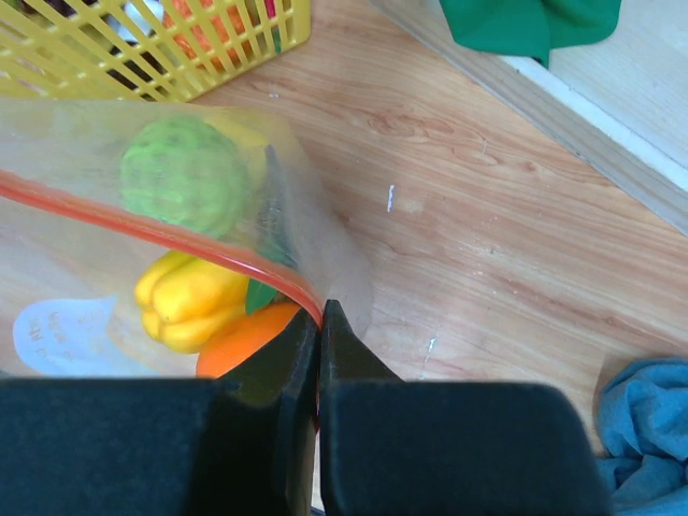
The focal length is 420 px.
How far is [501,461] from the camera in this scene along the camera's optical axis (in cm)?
3.0

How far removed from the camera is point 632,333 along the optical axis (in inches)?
14.87

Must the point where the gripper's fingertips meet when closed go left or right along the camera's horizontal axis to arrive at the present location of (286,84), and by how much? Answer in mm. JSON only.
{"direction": "left", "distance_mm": 48}

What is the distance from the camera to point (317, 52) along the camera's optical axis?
0.418 metres

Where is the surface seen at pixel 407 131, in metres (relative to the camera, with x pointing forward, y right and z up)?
(0.406, 0.065, 0.120)

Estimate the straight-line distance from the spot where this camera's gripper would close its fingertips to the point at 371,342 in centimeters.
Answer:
25.2

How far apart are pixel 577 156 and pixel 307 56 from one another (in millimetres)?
280

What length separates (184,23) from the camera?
0.300m

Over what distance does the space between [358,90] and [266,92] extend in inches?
3.64

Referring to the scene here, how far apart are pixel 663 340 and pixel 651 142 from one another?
183 mm

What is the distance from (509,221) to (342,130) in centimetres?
18.2

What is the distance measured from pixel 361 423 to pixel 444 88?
427 mm

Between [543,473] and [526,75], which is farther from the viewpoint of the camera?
[526,75]

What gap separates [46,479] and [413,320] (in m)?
0.375

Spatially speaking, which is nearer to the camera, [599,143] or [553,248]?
[599,143]

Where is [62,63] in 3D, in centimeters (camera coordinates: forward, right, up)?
(28.5, -19.1, 13.2)

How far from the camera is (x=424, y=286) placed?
0.393 m

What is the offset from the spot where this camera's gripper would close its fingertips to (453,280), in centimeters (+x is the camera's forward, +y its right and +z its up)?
(24.2, 11.1, -0.3)

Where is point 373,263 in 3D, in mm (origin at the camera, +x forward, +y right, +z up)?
(397, 31, -8)

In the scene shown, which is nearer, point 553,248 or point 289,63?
point 553,248

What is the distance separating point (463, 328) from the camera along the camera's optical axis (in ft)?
1.271

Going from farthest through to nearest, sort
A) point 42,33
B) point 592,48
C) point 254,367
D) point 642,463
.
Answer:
point 592,48, point 642,463, point 42,33, point 254,367

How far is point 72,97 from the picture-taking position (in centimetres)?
31.9

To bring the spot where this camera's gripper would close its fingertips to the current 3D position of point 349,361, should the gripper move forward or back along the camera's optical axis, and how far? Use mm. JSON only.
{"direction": "back", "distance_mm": 60}

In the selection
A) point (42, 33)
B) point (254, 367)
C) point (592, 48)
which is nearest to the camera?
point (254, 367)

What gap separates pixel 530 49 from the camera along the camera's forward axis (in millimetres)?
353

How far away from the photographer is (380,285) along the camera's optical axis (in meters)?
0.395
